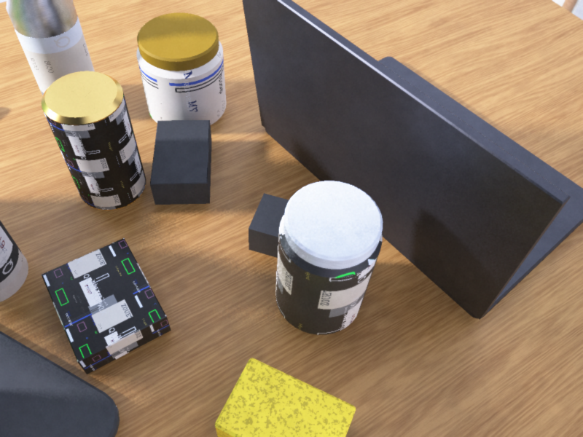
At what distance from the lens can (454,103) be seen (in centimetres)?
62.1

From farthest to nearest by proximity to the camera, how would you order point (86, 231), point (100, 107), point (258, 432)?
point (86, 231) > point (100, 107) > point (258, 432)

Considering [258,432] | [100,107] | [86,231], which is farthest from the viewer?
[86,231]

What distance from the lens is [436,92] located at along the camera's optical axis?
63.2 centimetres

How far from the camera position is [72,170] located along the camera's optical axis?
47.4 centimetres

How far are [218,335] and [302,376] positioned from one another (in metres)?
0.08

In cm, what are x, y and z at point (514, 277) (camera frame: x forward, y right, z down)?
(48.2, 20.5, 5.5)

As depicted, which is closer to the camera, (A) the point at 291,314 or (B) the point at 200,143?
(A) the point at 291,314

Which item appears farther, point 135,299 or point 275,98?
point 275,98

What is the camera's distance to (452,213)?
15.41 inches

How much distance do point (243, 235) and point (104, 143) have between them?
5.97 inches

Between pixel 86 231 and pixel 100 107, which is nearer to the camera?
pixel 100 107

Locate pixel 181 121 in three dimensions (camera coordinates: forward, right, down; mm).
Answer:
(550, -116, -102)

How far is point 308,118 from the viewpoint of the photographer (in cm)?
48.6

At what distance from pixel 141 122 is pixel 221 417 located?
35.4 cm

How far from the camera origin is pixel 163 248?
495mm

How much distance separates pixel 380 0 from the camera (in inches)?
30.15

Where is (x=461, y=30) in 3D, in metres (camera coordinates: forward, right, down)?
(0.731, 0.237, -0.261)

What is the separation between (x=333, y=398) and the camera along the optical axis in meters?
0.38

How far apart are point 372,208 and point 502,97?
366 millimetres

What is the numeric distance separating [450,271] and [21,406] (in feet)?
1.17

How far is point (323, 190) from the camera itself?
0.39 metres

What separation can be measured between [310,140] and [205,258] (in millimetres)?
152
